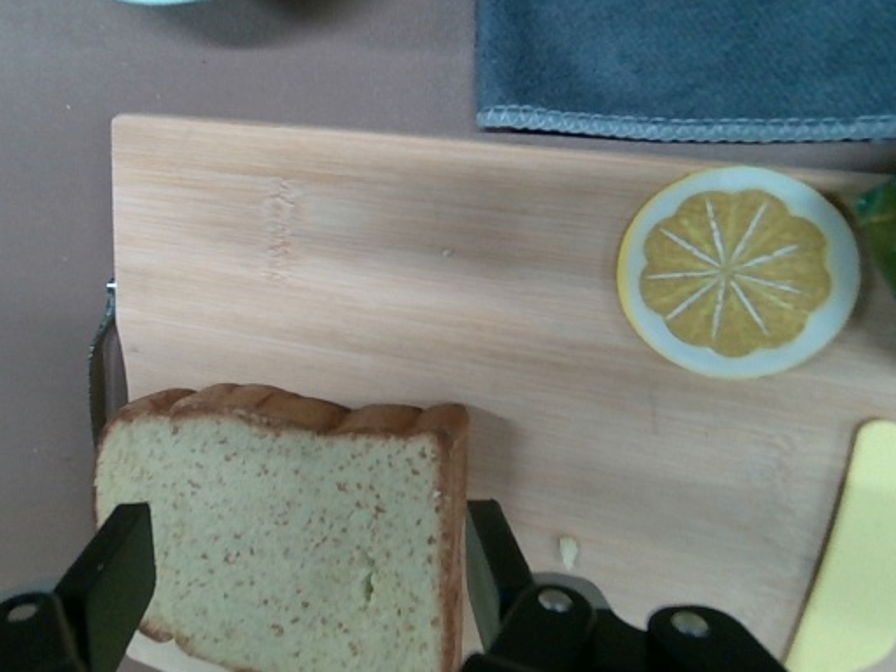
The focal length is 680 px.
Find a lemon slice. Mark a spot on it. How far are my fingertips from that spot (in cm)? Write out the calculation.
Where the fingertips would meet: at (309, 522), depth ~ 16.4 cm
Lemon slice: at (737, 259), depth ~ 18.0 cm
Ahead = object depth - fingertip depth = 18.0 - 16.4 = 1.6 cm
Right of the fingertips ~ 11.4 cm
Down from the fingertips ~ -6.4 cm
Straight-line distance = sqrt(ahead**2 + right**2 + down**2) = sqrt(1.6**2 + 11.4**2 + (-6.4)**2) = 13.2 cm
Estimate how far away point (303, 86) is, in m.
0.227
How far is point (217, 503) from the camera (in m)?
0.243
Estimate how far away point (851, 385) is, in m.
0.180
